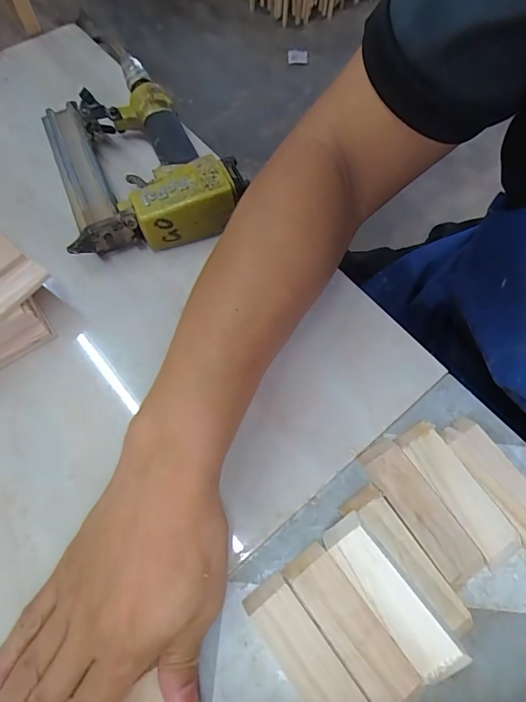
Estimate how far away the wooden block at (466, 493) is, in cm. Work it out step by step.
Endpoints: (413, 426), (509, 552)
Real span: about 10.9 cm
Apparent span = sqrt((509 - 413)^2 + (552 - 426)^2) = 158 px
Focal length: about 390 px
Depth = focal length * real span / apparent span = 390 * 10.9 / 158 = 26.9 cm
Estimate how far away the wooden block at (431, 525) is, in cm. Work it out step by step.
Endpoints: (372, 448), (470, 577)
Real span: about 11.0 cm
Apparent span = sqrt((470 - 372)^2 + (577 - 448)^2) = 162 px
Depth = focal length * real span / apparent span = 390 * 11.0 / 162 = 26.5 cm
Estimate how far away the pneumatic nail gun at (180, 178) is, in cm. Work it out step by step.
Endpoints: (54, 159), (235, 159)
Real span: about 17.3 cm
Apparent span = 235 - 54 = 181 px
Depth = focal length * real span / apparent span = 390 * 17.3 / 181 = 37.3 cm
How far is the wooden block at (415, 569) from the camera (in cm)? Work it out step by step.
Endpoints: (354, 496), (472, 624)
Real span: about 11.2 cm
Apparent span = sqrt((472 - 354)^2 + (624 - 496)^2) = 174 px
Depth = focal length * real span / apparent span = 390 * 11.2 / 174 = 25.1 cm
